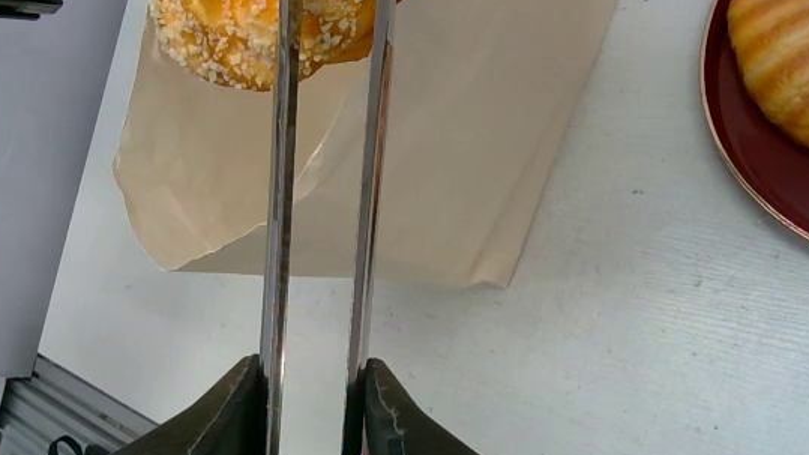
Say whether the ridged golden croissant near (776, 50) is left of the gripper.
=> no
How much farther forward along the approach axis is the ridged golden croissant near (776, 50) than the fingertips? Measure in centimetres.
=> approximately 26.4 centimetres
